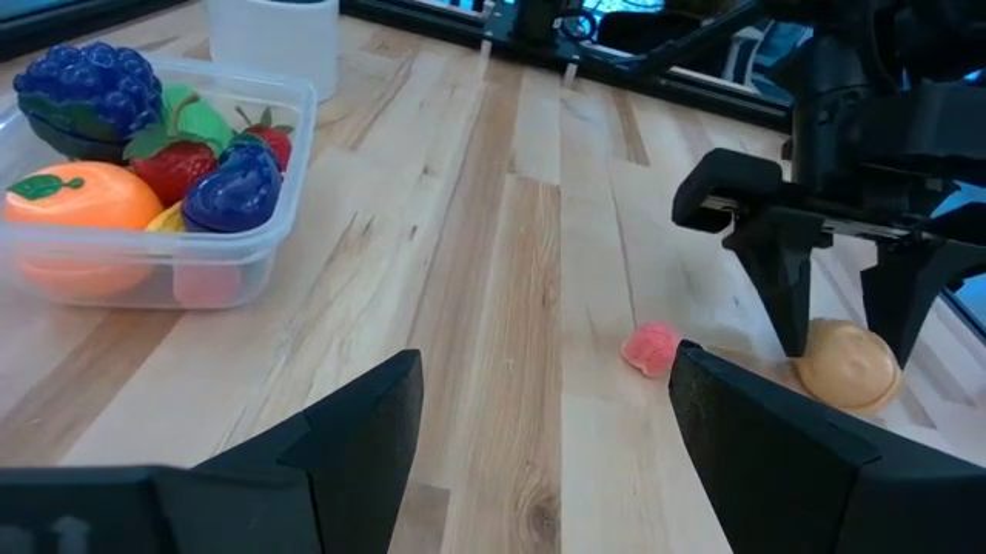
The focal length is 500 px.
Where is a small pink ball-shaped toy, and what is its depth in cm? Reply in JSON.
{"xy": [649, 351], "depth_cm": 25.5}
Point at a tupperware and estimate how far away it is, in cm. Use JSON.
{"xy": [190, 270], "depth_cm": 20.1}
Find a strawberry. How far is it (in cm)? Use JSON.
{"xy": [170, 154], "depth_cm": 21.7}
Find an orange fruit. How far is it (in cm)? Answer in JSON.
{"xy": [80, 193], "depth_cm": 19.4}
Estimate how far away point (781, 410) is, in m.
0.074
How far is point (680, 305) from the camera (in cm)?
31.4
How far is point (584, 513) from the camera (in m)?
0.197
